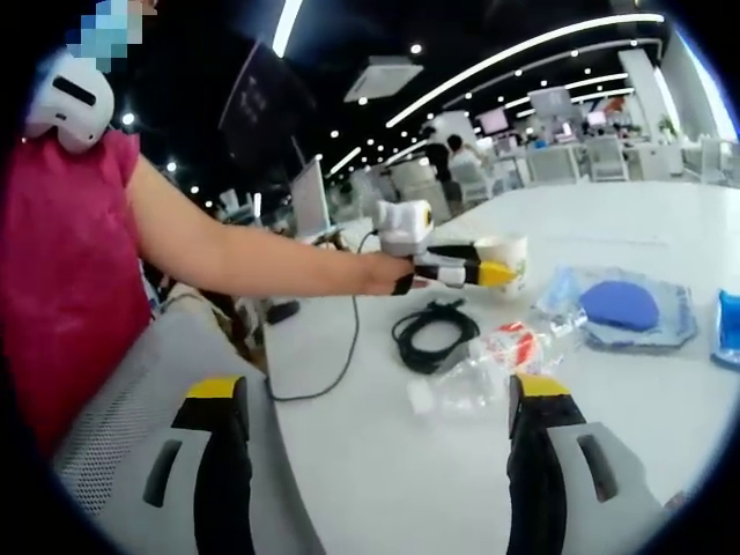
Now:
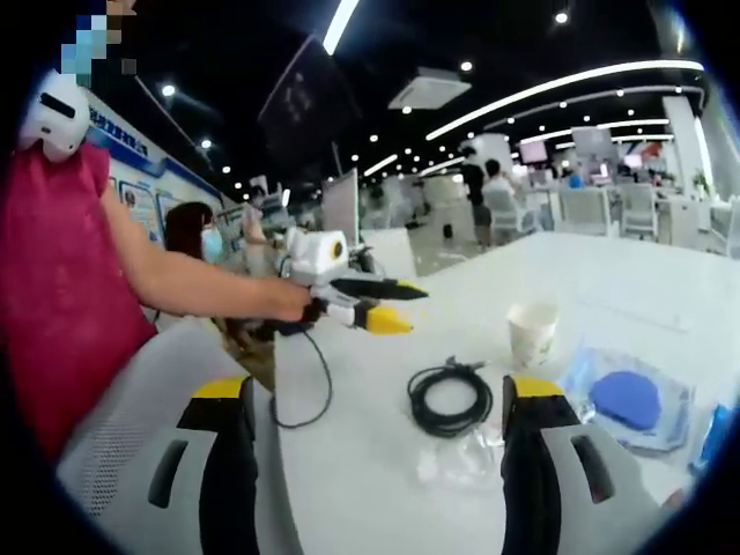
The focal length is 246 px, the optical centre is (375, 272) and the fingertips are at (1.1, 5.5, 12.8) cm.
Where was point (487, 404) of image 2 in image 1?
[474, 334]
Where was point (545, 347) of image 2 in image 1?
[520, 268]
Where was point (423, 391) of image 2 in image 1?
[409, 336]
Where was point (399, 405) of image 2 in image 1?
[387, 352]
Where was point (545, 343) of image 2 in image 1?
[519, 264]
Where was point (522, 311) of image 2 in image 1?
[490, 241]
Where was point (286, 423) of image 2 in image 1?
[283, 397]
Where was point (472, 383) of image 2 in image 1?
[456, 320]
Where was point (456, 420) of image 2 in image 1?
[443, 354]
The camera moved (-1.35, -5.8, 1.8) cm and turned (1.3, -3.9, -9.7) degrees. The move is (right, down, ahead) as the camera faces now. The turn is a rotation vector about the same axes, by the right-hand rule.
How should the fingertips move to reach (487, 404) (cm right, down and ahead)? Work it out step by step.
Same point in image 1: (474, 334)
Lens distortion: too large to triangulate
Depth by eye ≈ 23.9 cm
Right of the camera ≈ 13.3 cm
Down from the camera ≈ 15.7 cm
From the fingertips = (right, down, depth) - fingertips = (13.3, 15.7, 23.9) - (1.1, 5.5, 12.8) = (12.2, 10.2, 11.1) cm
Is that point where the fingertips would close? no
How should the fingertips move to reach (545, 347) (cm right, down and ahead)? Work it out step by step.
Same point in image 1: (520, 268)
Lens distortion: too large to triangulate
Depth by eye ≈ 24.4 cm
Right of the camera ≈ 21.3 cm
Down from the camera ≈ 9.4 cm
From the fingertips = (right, down, depth) - fingertips = (21.3, 9.4, 24.4) - (1.1, 5.5, 12.8) = (20.2, 3.9, 11.6) cm
Is that point where the fingertips would close? no
